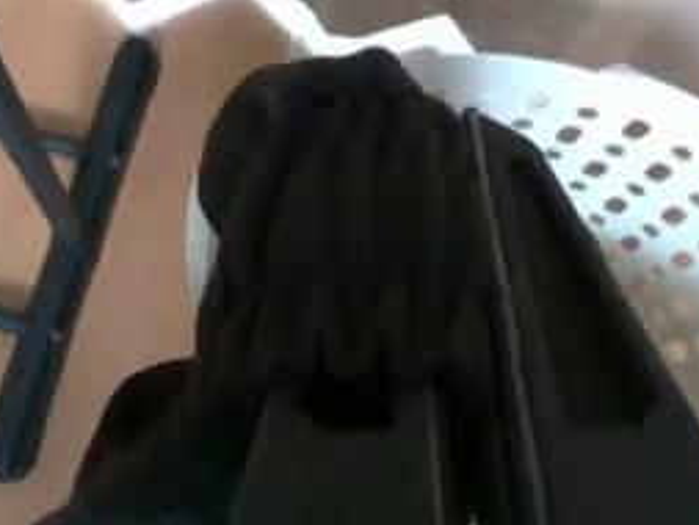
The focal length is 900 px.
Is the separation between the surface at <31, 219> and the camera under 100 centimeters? yes
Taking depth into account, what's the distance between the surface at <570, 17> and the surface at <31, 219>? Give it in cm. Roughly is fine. 53 centimeters
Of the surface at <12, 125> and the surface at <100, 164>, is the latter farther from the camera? yes
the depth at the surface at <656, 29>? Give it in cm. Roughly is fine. 82 centimeters
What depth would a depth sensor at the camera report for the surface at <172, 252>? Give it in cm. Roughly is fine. 82 centimeters
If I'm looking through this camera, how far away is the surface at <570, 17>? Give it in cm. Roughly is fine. 82 centimeters
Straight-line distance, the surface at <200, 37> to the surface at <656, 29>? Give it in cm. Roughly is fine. 44 centimeters
